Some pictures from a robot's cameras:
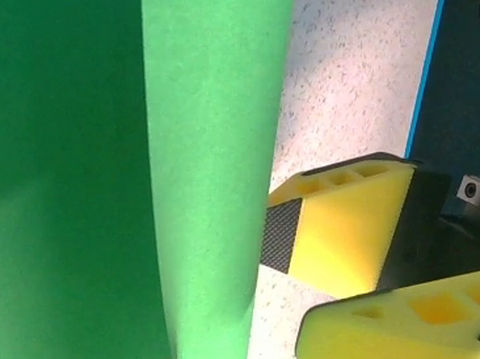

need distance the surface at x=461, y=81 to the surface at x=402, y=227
480 millimetres
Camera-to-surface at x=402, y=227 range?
194 millimetres
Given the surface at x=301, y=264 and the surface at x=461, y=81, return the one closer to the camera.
the surface at x=301, y=264
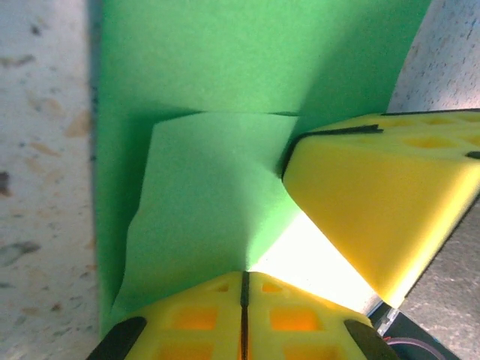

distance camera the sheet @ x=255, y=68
57 millimetres
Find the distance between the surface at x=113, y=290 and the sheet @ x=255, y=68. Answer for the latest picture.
54 millimetres
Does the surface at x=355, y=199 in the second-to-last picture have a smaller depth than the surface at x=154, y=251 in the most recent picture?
nope
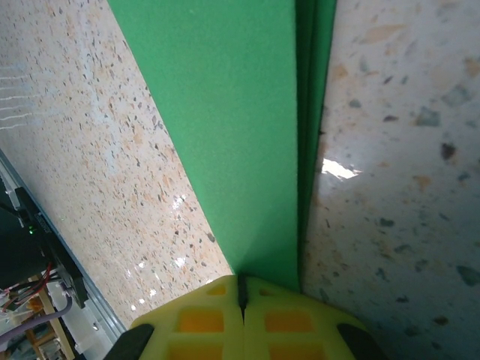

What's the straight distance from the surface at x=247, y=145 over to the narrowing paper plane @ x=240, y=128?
4 millimetres
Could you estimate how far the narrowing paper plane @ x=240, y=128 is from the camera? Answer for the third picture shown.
68 millimetres
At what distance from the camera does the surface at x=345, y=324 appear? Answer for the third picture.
62 millimetres
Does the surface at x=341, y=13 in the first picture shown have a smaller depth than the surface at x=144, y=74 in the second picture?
nope
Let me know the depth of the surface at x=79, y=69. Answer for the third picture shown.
130 millimetres
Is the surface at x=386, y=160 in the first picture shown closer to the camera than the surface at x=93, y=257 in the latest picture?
yep
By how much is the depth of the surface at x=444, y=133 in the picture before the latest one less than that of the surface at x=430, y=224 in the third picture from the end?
127 millimetres
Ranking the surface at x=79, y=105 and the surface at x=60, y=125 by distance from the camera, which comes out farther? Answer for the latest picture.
the surface at x=60, y=125
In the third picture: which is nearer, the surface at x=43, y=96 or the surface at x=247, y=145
the surface at x=247, y=145
